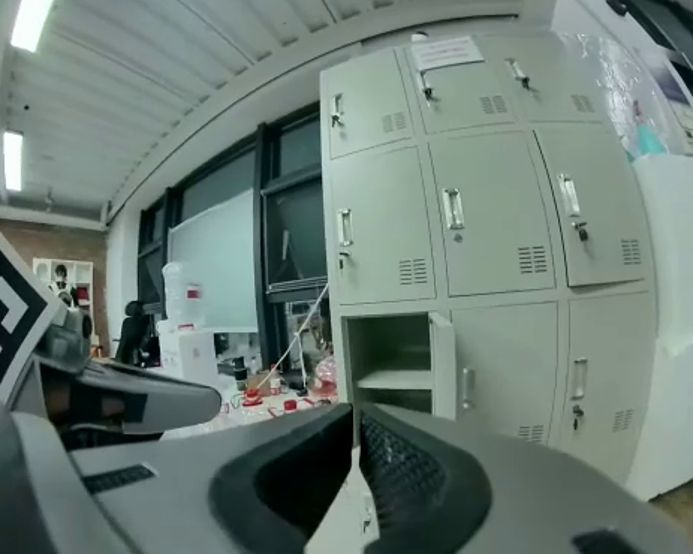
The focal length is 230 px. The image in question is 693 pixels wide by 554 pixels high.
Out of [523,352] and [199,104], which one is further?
[199,104]

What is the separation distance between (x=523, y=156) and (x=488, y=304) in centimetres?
39.2

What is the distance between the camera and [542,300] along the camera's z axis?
417mm

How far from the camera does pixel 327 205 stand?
0.658m

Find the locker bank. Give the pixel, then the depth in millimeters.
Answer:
(500, 219), 468 millimeters

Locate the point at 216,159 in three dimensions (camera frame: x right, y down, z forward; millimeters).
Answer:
(-1391, -1260, 2107)

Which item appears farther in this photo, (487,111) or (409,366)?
(409,366)

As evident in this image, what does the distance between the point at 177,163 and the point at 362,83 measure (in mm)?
2457

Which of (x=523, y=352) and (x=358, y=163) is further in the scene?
(x=358, y=163)

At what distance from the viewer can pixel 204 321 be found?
1485mm

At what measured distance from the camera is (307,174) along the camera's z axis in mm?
1540

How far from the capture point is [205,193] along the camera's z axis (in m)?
2.226

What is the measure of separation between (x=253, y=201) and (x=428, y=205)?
1.543m

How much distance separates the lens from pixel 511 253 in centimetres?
45.5

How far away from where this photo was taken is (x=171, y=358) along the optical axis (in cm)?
123.6

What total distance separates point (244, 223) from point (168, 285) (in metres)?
0.786

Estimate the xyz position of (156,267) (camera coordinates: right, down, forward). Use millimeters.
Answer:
(-2476, -151, 2479)

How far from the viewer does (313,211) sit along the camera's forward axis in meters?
1.657
